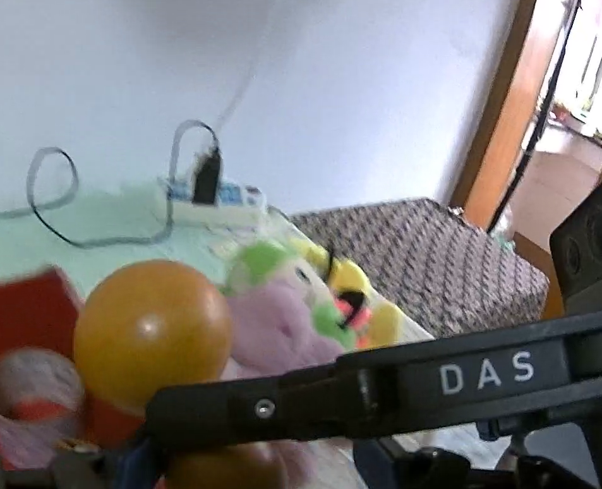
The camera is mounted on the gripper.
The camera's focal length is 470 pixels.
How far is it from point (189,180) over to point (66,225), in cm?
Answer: 18.8cm.
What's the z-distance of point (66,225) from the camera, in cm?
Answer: 59.9cm.
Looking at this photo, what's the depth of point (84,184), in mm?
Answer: 687mm.
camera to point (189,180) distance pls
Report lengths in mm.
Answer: 656mm.
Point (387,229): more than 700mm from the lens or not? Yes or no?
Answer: Yes.
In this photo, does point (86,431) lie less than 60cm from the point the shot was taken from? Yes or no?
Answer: Yes.
